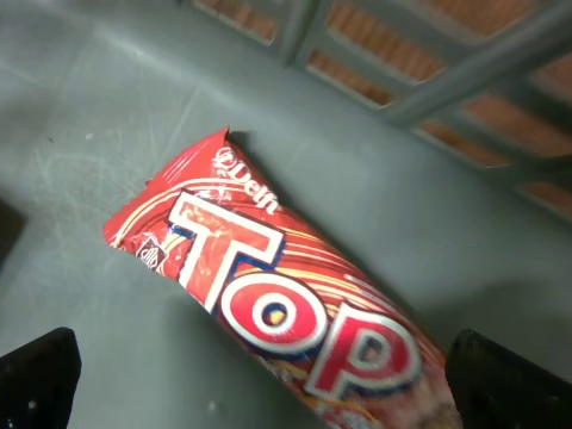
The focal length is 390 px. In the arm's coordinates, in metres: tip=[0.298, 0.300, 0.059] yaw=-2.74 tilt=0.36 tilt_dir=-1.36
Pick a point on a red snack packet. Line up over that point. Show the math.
Red snack packet: at (205, 227)
Where the gripper would land: (252, 319)
Offset right in the image ~ -0.014 m
Offset up in the image ~ 0.028 m
Image right, in the arm's axes = (cos(yaw), sin(yaw)) = (cos(-2.74), sin(-2.74)) = (-0.920, -0.391)
Image up, in the arm's axes = (-sin(yaw), cos(yaw)) = (0.391, -0.920)
Move = offset right * image right + offset up * image up = -0.014 * (-0.920, -0.391) + 0.028 * (0.391, -0.920) = (0.024, -0.020) m
Target = tip + move = (0.298, 0.300) + (0.024, -0.020) = (0.322, 0.280) m
Distance to move = sqrt(0.024**2 + (-0.020)**2) = 0.031 m
Lined up to begin with (within 0.02 m)? 0.031 >= 0.02, so no
